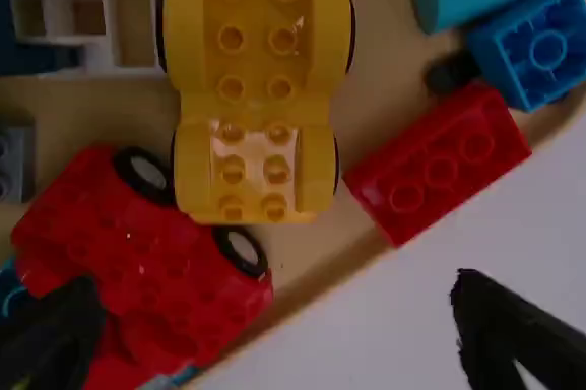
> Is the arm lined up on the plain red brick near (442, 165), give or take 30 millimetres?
no
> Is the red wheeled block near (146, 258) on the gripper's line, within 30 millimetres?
no
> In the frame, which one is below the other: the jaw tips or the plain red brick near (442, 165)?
In the frame, the jaw tips are below the plain red brick near (442, 165).
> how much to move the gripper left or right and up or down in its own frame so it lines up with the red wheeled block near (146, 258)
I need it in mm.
The alignment correction needed for the red wheeled block near (146, 258) in the gripper frame is 49 millimetres to the left and 28 millimetres down.
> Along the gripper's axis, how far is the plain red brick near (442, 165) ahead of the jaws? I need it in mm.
Looking down the gripper's axis, the fingertips are behind the plain red brick near (442, 165) by 66 millimetres.
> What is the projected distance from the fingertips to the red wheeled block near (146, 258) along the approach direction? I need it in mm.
The gripper's remaining advance to be level with the red wheeled block near (146, 258) is 44 millimetres.
